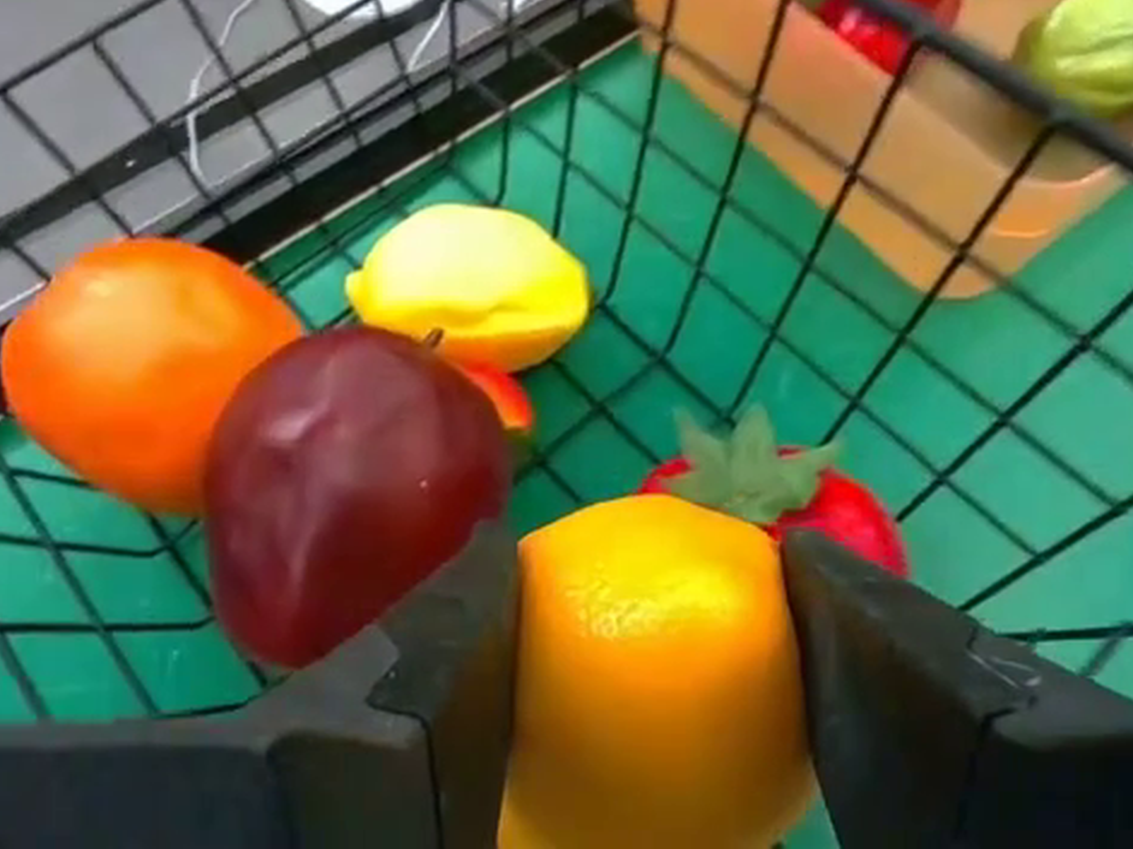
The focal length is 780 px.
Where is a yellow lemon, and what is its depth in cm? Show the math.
Position in the image: (472, 289)
Edge pixels: (379, 242), (582, 326)
Size in the image = √((582 - 379)² + (326 - 242)²) = 220 px
Physical size ≈ 6.1 cm
Depth = focal length · physical size / size in the image = 780 · 6.1 / 220 = 21.6 cm
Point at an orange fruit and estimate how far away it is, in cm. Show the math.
Position in the image: (131, 371)
Edge pixels: (75, 468), (201, 249)
Size in the image = √((201 - 75)² + (468 - 249)²) = 253 px
Physical size ≈ 6.3 cm
Depth = focal length · physical size / size in the image = 780 · 6.3 / 253 = 19.4 cm
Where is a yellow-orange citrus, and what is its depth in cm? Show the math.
Position in the image: (653, 669)
Edge pixels: (518, 672), (799, 672)
Size in the image = 799 - 518 = 281 px
Physical size ≈ 3.3 cm
Depth = focal length · physical size / size in the image = 780 · 3.3 / 281 = 9.2 cm
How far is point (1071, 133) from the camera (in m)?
0.128
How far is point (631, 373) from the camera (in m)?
0.251
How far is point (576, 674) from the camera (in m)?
0.087
